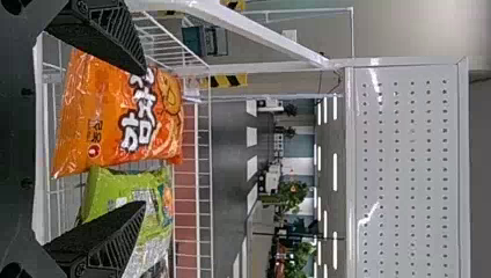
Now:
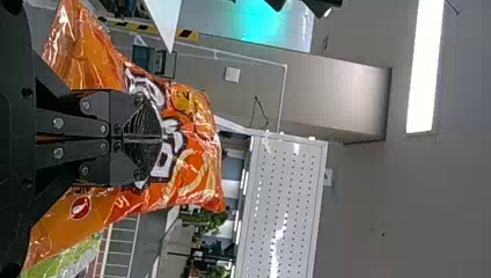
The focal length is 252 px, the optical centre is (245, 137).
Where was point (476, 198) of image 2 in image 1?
out of view
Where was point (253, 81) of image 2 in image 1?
[313, 39]
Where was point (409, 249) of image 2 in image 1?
out of view
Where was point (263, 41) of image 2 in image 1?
out of view
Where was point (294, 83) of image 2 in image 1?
[364, 30]
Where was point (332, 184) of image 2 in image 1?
hidden
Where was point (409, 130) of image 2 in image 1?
out of view
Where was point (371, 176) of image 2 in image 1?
[488, 124]
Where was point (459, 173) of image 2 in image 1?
out of view
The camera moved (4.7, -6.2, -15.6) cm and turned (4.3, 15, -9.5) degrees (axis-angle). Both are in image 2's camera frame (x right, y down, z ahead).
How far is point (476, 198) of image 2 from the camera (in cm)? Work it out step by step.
Match in image 1: out of view, so can't triangulate
Depth ~ 150.6 cm
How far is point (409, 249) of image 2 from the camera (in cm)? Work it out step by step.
Match in image 1: out of view, so can't triangulate
Depth ~ 189.5 cm
